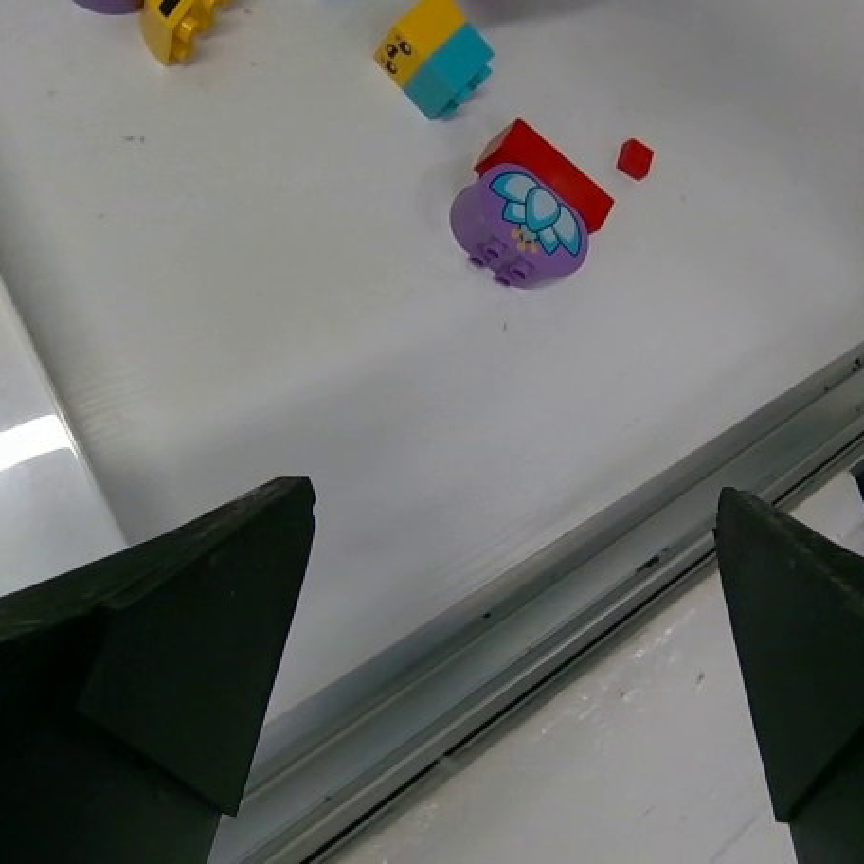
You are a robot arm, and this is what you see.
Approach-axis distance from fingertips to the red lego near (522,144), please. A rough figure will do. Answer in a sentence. In the gripper's forward direction, the gap from the tips to the red lego near (522,144) measures 24 cm.
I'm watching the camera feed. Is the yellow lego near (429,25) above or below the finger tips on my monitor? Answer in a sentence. In the picture, the yellow lego near (429,25) is above the finger tips.
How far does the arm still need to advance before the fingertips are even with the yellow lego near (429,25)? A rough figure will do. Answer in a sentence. The along-axis distance from the fingertips to the yellow lego near (429,25) works out to 26 cm.
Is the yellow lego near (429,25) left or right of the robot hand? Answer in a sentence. Measured against the claw, the yellow lego near (429,25) lies left.
